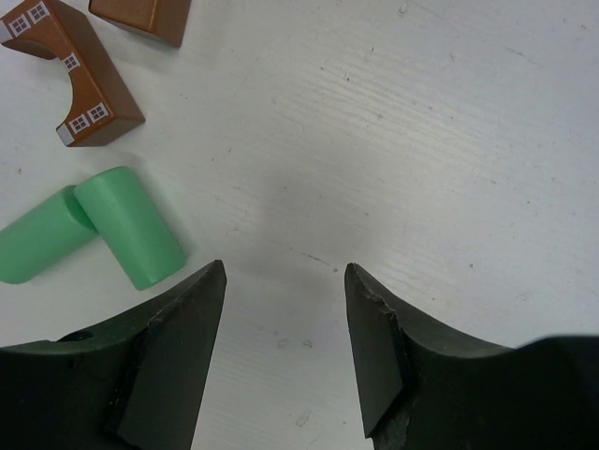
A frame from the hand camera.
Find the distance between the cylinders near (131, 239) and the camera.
17.9 centimeters
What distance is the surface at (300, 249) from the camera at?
20.2 centimeters
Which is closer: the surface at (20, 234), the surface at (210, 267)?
the surface at (210, 267)
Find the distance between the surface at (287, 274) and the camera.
20.6 centimeters
